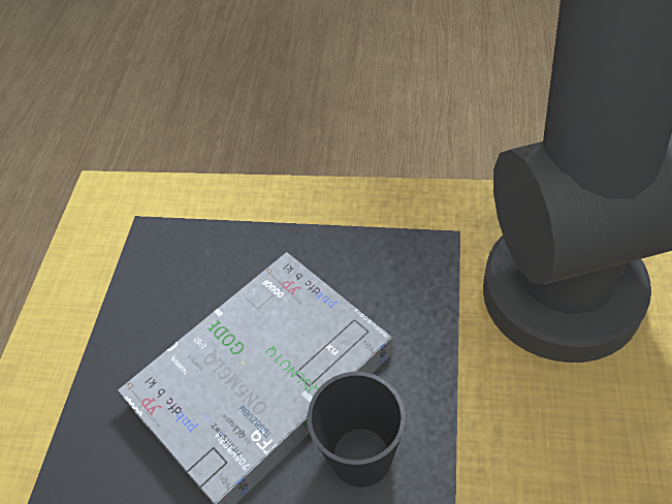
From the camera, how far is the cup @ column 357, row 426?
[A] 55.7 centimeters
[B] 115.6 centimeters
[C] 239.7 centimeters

A

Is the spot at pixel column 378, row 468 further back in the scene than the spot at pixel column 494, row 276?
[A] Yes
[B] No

B

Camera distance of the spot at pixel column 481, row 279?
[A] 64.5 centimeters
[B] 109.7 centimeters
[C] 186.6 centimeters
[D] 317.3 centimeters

A

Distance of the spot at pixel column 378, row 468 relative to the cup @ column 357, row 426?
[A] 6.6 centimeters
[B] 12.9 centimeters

A

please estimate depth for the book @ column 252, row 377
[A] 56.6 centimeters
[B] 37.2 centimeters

A

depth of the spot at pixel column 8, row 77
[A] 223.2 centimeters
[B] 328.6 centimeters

A

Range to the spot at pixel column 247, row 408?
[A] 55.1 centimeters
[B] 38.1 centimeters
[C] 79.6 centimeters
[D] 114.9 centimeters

A

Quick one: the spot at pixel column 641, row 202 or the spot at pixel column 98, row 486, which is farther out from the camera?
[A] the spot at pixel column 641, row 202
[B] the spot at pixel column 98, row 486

B

